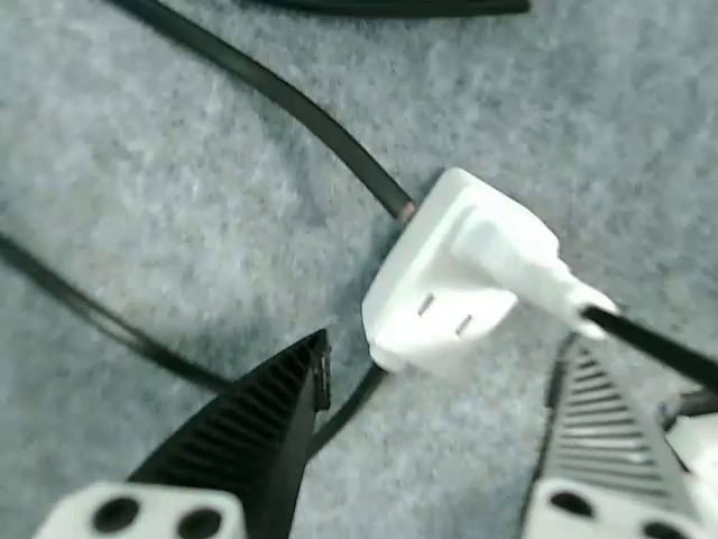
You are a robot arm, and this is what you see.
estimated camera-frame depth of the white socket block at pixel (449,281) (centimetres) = 13.6
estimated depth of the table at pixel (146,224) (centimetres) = 13.8
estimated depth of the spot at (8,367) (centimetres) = 15.5
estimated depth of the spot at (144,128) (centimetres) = 12.7
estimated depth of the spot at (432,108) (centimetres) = 12.8
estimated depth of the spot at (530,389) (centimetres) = 16.7
